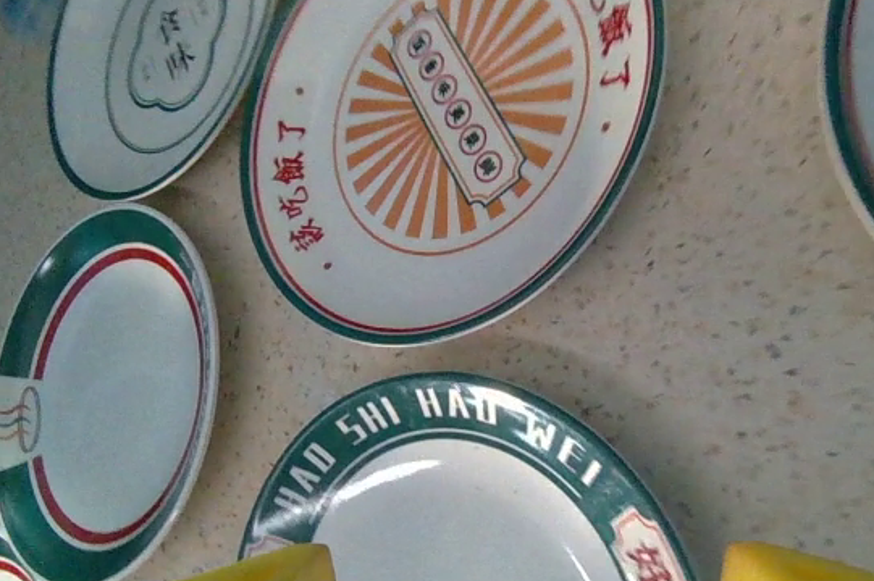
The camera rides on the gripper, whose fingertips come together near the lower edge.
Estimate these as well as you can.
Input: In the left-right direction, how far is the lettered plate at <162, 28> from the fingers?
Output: 7.6 in to the left.
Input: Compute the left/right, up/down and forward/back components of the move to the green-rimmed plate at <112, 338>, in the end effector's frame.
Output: 8.3 in to the left, 2.7 in down, 8.6 in forward.
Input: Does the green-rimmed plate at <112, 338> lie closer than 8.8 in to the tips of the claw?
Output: No.
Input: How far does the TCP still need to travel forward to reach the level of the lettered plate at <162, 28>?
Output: 11.9 in.
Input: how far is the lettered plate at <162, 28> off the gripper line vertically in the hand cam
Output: 2.9 in up.
